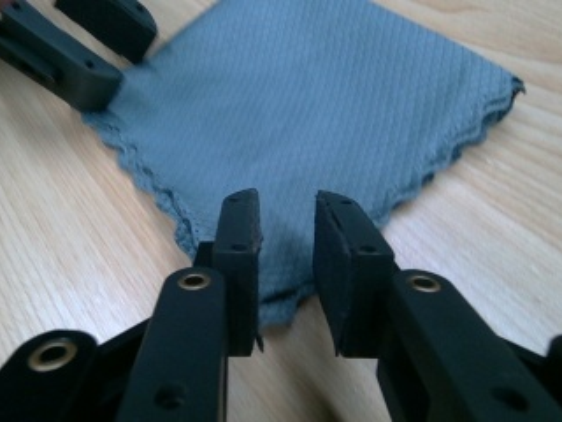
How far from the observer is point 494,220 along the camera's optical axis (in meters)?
0.120

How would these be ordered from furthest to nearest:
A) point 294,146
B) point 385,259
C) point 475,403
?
point 294,146
point 385,259
point 475,403

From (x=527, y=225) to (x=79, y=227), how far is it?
5.59 inches

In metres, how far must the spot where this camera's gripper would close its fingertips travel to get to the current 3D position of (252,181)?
0.019

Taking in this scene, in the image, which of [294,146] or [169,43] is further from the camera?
[169,43]

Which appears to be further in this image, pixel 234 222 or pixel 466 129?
pixel 466 129

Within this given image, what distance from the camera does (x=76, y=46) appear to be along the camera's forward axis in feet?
0.410

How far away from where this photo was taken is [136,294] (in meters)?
0.112

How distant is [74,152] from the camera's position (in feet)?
0.467

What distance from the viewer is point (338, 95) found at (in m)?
0.136

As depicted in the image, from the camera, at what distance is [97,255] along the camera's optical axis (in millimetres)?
119

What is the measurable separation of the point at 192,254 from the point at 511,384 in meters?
0.081

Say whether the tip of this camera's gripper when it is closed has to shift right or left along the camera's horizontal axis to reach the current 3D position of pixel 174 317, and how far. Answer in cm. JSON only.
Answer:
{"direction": "left", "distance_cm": 1.7}

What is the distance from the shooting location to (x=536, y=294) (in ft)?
0.354

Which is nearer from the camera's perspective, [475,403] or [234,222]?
[475,403]

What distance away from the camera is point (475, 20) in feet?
0.559

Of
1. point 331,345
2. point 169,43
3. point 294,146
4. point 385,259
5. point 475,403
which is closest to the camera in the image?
point 475,403

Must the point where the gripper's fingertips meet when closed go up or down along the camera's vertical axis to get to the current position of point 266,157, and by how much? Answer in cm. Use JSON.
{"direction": "up", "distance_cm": 2.4}

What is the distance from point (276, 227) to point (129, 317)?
0.165 ft

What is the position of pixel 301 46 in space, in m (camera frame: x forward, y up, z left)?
(0.152, 0.065, -0.008)

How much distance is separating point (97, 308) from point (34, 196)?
0.177 feet

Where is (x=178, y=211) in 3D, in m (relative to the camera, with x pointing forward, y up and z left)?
(0.116, 0.000, 0.032)

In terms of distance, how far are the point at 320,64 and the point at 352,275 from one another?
10.0 centimetres

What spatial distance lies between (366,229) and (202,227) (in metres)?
0.050

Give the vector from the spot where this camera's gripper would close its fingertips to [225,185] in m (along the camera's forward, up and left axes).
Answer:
(0.006, 0.014, 0.019)

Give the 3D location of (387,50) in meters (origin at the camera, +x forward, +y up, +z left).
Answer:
(0.144, 0.060, -0.039)

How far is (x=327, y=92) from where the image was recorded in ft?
0.451
